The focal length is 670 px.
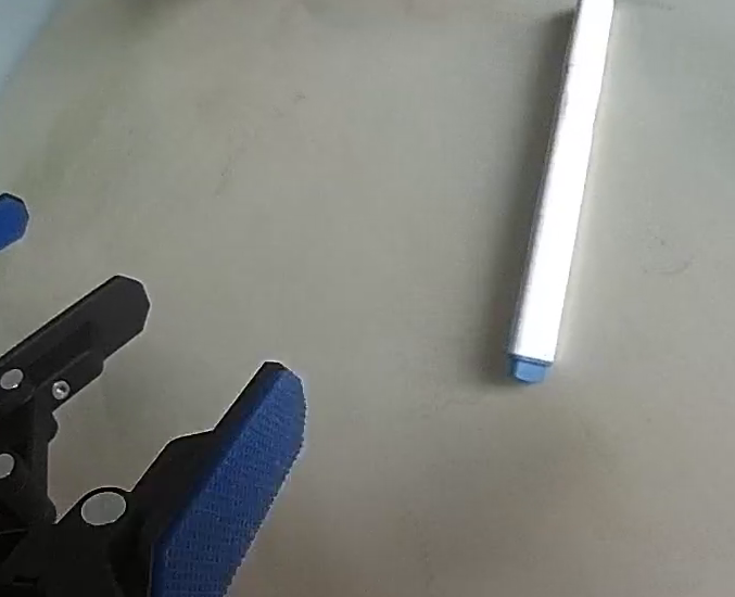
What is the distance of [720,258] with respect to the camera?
0.154m

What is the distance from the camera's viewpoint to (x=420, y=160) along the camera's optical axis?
0.735 feet

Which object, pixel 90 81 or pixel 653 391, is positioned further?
pixel 90 81

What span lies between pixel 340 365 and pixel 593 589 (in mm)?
111

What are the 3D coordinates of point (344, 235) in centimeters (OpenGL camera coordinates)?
(-0.8, 2.2, -23.9)

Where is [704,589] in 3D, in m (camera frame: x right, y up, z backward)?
(0.079, -0.078, -0.142)

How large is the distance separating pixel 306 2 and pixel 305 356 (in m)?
0.164

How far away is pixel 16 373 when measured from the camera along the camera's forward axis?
0.151 meters

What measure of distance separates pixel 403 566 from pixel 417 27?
0.192 m

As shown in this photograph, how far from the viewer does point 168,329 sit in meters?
0.298

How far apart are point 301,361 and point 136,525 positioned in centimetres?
15.8

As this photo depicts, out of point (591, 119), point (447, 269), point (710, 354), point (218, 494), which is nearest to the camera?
point (218, 494)

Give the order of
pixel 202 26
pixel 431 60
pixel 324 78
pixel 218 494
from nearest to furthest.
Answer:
pixel 218 494 < pixel 431 60 < pixel 324 78 < pixel 202 26

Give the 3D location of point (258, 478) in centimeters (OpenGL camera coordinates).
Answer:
(-1.8, -2.9, -10.4)

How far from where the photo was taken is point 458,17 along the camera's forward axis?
0.228m

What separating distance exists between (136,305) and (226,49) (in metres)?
0.192

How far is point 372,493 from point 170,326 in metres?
0.134

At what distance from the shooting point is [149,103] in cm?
36.3

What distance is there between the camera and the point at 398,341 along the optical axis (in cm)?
21.5

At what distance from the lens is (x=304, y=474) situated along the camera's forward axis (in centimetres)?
23.1

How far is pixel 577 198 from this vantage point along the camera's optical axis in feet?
0.590

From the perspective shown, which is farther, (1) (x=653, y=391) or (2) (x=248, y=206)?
(2) (x=248, y=206)
